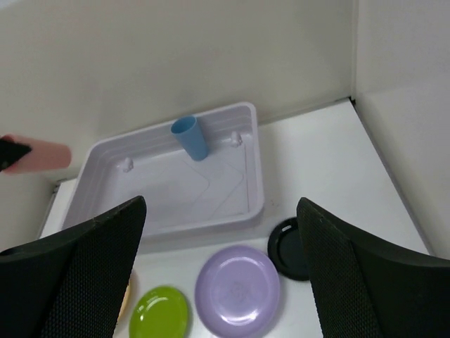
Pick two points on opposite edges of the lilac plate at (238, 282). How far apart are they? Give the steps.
Actual span ≈ 19.4 cm
Opposite edges: (195, 291), (279, 291)
Span in pixels = 279 - 195 = 84 px
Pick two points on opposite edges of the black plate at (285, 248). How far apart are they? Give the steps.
Actual span ≈ 12.7 cm
Opposite edges: (279, 224), (291, 278)
Span in pixels = sqrt((291 - 279)^2 + (278 - 224)^2) = 55 px
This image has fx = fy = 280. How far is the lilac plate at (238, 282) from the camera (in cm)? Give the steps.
Distance from the camera = focal length * actual span / span in pixels = 280 * 19.4 / 84 = 64.7 cm
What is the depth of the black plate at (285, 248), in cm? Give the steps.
Distance from the camera = focal length * actual span / span in pixels = 280 * 12.7 / 55 = 64.7 cm
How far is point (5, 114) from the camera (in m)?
0.85
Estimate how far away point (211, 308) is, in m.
0.62
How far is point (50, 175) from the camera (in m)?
1.08
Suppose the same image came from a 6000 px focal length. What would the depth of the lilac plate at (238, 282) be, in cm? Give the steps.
Distance from the camera = focal length * actual span / span in pixels = 6000 * 19.4 / 84 = 1385.7 cm
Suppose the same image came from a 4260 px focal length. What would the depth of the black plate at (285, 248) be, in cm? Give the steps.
Distance from the camera = focal length * actual span / span in pixels = 4260 * 12.7 / 55 = 983.7 cm
